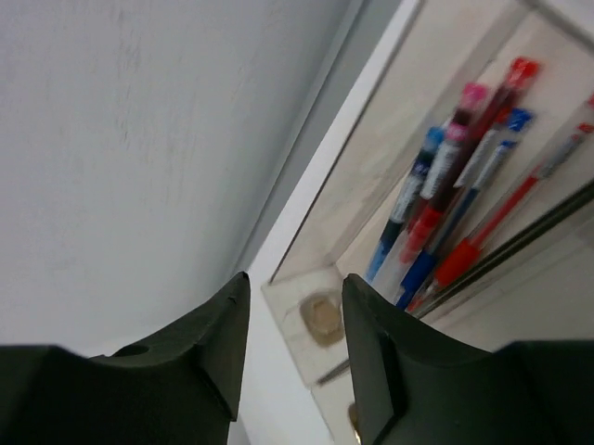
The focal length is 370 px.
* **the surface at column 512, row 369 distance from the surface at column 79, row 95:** 0.294 m.
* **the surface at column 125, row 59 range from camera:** 0.240 m.
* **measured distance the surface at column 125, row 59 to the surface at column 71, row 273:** 0.320 m.
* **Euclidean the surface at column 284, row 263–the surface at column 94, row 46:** 0.184 m.
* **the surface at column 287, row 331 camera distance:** 0.258 m.
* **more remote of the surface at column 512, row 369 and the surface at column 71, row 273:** The surface at column 71, row 273.
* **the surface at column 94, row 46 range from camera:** 0.224 m.
